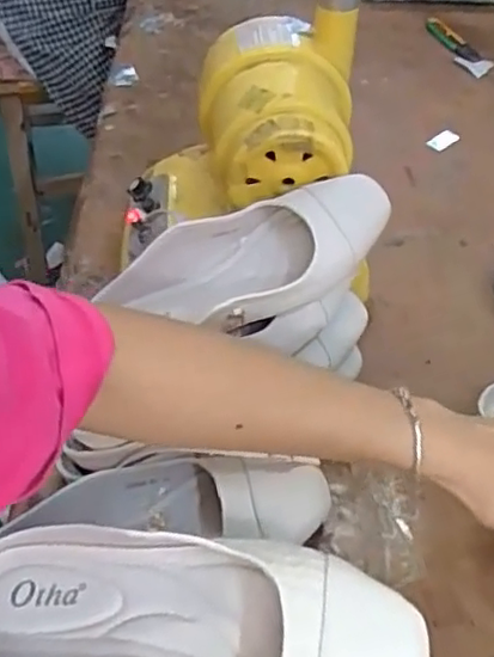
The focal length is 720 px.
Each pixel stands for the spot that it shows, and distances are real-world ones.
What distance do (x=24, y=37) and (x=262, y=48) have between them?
2.611 ft

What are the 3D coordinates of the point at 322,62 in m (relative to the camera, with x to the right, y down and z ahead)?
(0.060, -0.211, 0.545)

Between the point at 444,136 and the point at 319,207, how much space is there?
0.39 metres

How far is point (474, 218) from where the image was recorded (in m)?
0.73

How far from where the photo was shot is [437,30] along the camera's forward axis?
971 millimetres

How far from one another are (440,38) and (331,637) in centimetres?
85.2

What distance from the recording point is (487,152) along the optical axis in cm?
80.2

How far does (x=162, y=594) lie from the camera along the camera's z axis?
1.333ft

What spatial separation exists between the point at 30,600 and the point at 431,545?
0.836 ft

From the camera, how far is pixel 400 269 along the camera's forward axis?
0.67m

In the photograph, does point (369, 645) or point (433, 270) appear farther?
point (433, 270)

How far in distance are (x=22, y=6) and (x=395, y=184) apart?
766 mm

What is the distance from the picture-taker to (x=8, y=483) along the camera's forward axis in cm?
34.4

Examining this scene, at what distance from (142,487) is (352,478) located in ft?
0.47

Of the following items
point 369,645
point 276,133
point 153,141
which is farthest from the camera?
point 153,141

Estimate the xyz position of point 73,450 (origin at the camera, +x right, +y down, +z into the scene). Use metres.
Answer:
(-0.111, 0.075, 0.486)

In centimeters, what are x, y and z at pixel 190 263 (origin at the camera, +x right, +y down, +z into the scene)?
(-3.9, -4.8, 51.3)

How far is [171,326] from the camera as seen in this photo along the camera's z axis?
39.1 cm

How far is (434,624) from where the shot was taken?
47.1 centimetres

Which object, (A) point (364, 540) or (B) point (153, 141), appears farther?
(B) point (153, 141)

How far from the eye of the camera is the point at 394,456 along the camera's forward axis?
16.01 inches

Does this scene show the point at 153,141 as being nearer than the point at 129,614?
No

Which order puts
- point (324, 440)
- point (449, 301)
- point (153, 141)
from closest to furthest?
point (324, 440)
point (449, 301)
point (153, 141)
